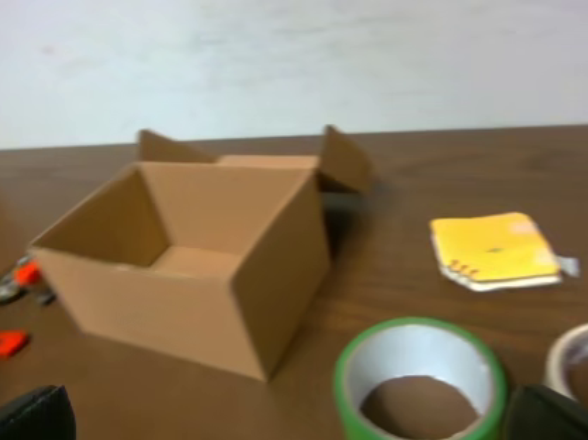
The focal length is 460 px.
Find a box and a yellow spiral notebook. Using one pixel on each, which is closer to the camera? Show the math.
Box: at (182, 260), depth ≈ 46.6 cm
Yellow spiral notebook: at (492, 248), depth ≈ 35.4 cm
Depths: 35.4 < 46.6
Closer: yellow spiral notebook
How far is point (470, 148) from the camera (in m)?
0.52
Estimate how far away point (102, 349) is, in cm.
38.7
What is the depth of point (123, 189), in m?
0.42
